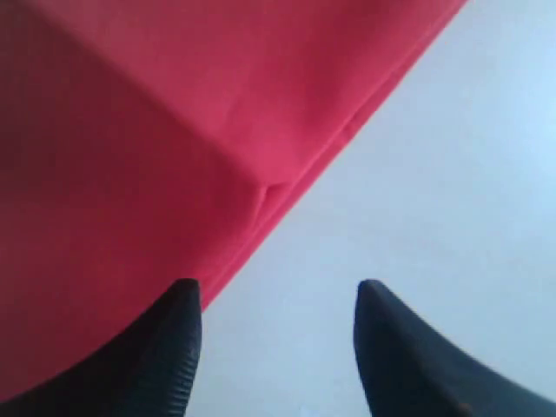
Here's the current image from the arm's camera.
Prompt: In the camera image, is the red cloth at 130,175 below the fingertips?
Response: No.

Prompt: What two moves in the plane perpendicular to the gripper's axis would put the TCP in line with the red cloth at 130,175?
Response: 5.1 cm left / 2.8 cm up.

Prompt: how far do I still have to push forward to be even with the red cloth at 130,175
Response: 4.0 cm.

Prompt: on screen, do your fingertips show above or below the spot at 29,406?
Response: Above.

